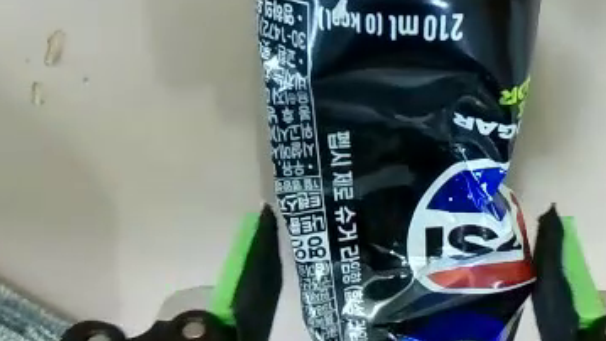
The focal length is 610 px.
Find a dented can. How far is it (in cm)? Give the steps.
Pixel: (394, 166)
Edge pixels: (270, 159), (510, 159)
Span in the image = 510 - 270 = 240 px
Real span ~ 4.5 cm
Depth = focal length * real span / span in the image = 610 * 4.5 / 240 = 11.4 cm
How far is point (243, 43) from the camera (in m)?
0.140
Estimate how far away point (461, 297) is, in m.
0.122
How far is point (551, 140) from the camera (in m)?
0.161
